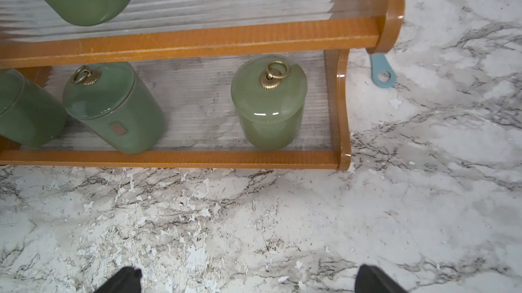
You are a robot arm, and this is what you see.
- I'd like to know the width of the jar at <109, 98>. Roughly is fine. Say it as you would aloud.
- seventy-four millimetres
- In this picture, how far from the camera is the jar at <109, 98>? Roughly is fine. Say it as you would aloud.
- two hundred thirty-seven millimetres
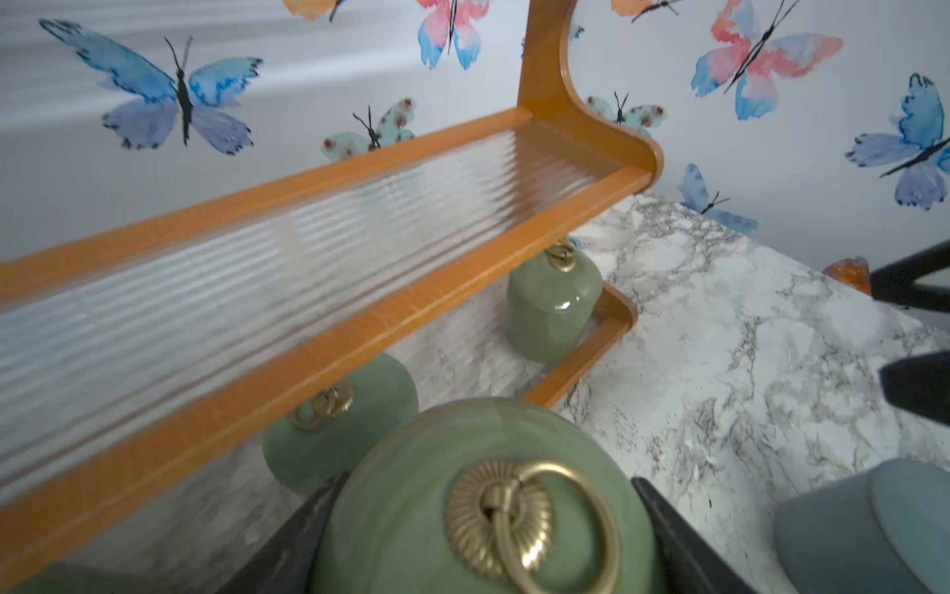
- I'd like to know the width of the sage green canister at <555, 285>. Roughly is fine. Say it as you would aloud.
- seventy millimetres
- In this picture, how far from the camera is the sage green canister at <555, 285>? Roughly is fine. Say it as you would aloud.
- two hundred sixty millimetres
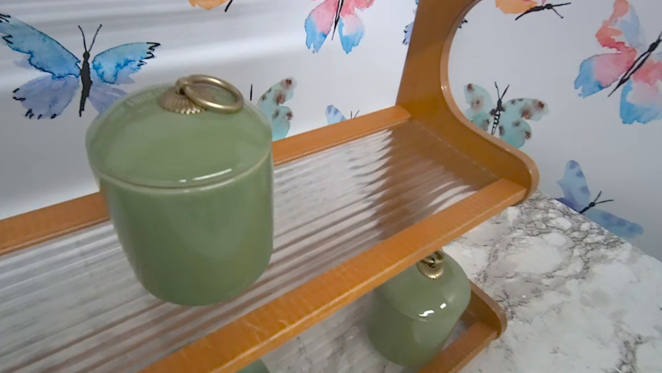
- In this picture, how far from the camera is the sage green canister at <179, 145>? Roughly is fine. Say it as you would aloud.
- one hundred thirty-seven millimetres
